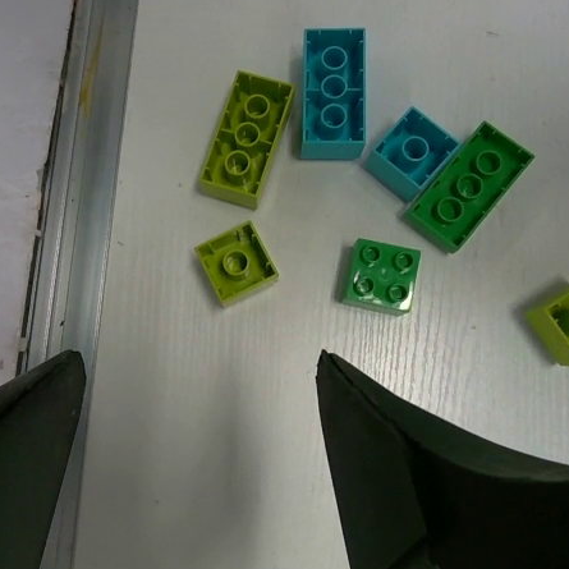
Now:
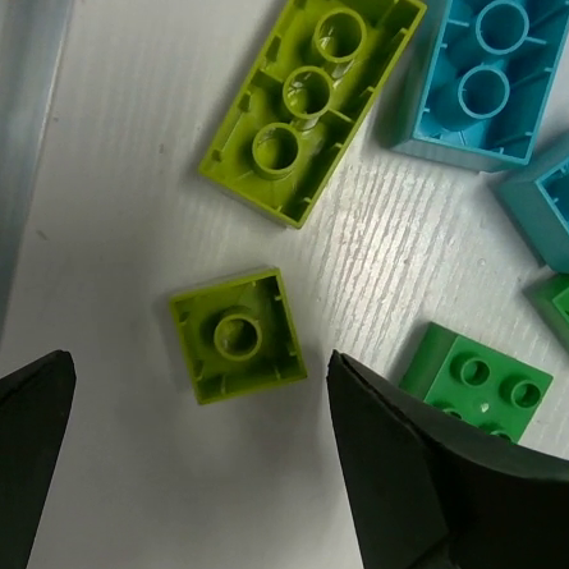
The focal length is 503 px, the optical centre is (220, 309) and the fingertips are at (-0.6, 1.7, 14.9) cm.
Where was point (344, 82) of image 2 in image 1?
[265, 128]
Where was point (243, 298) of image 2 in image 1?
[235, 240]
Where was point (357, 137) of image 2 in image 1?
[280, 155]
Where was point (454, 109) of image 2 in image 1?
[322, 127]
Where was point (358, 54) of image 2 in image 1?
[268, 113]
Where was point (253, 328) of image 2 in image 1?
[244, 255]
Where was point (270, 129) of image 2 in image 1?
[232, 154]
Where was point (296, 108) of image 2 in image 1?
[243, 143]
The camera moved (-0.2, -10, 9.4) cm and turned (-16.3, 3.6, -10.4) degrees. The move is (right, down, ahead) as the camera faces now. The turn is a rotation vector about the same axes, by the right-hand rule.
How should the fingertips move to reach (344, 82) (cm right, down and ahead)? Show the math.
Same point in image 1: (265, 128)
Lens distortion: small
With the camera's turn undone = (265, 128) rotated by (16.3, -3.6, 10.4) degrees = (289, -44)
Shift in y = -44 - 82 = -126 px
Pixels from centre = -44 - 309 = -353 px
Depth = (focal length * move down - pixels from centre * move ahead) / shift = (503 * (-10) - (-353) * 9.4) / (-126) = (-5030 - (-3318.2)) / (-126) = -1711.8 / (-126) = 13.6 cm
Right of the camera = (x - centre x) * depth / focal length = (344 - 220) * 13.6 / 503 = 3.4 cm
Down from the camera = (y - centre y) * depth / focal length = (82 - 309) * 13.6 / 503 = -6.1 cm
Offset = (right, down, depth) - fingertips = (3.4, -6.1, 13.6) - (-0.6, 1.7, 14.9) = (4.0, -7.8, -1.3) cm
Between the fingers? no
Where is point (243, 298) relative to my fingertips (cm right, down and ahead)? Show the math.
Same point in image 1: (235, 240)
Lens distortion: small
With the camera's turn undone = (235, 240) rotated by (16.3, -3.6, 10.4) degrees = (230, 86)
Shift in y = 86 - 298 = -212 px
Pixels from centre = 86 - 309 = -223 px
Depth = (focal length * move down - pixels from centre * move ahead) / shift = (503 * (-10) - (-223) * 9.4) / (-212) = (-5030 - (-2096.2)) / (-212) = -2933.8 / (-212) = 13.8 cm
Right of the camera = (x - centre x) * depth / focal length = (243 - 220) * 13.8 / 503 = 0.6 cm
Down from the camera = (y - centre y) * depth / focal length = (298 - 309) * 13.8 / 503 = -0.3 cm
Offset = (right, down, depth) - fingertips = (0.6, -0.3, 13.8) - (-0.6, 1.7, 14.9) = (1.2, -2.0, -1.1) cm
Between the fingers? no
